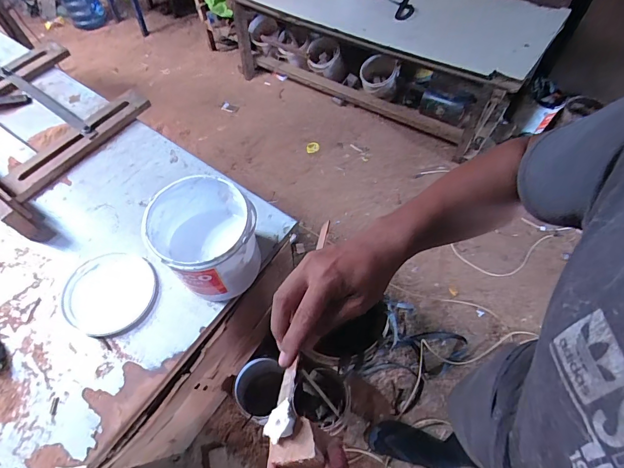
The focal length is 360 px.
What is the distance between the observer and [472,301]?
1424 millimetres

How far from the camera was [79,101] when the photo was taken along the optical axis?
0.986 meters

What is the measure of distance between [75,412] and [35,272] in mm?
305

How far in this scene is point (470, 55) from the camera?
4.318 feet

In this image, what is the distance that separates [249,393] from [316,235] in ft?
2.408

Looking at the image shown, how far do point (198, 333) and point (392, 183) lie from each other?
1279mm

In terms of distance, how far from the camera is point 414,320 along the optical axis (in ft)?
4.563

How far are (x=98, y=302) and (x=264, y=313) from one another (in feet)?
1.448

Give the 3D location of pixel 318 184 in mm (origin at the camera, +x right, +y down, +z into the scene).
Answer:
(31, -248, 1811)

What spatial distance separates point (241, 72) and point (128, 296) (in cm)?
181.5

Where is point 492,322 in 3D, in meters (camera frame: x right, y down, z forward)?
(0.678, 0.334, 1.366)

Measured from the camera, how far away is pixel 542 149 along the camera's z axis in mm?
382

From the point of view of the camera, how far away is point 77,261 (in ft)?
2.536

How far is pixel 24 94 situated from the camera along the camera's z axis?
3.178ft

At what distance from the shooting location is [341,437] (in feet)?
3.993

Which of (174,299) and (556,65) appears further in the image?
(556,65)

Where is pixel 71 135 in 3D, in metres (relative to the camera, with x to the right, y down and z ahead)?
(-0.606, -0.248, 0.917)

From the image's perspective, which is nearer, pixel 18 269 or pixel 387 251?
pixel 387 251

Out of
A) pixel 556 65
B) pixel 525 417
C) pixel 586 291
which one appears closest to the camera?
pixel 586 291

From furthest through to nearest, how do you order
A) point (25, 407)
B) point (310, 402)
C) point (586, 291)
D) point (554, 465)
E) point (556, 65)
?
point (556, 65), point (310, 402), point (25, 407), point (554, 465), point (586, 291)

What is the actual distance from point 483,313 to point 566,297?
1.220m

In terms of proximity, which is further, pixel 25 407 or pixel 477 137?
pixel 477 137

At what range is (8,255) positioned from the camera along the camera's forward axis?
2.528 ft
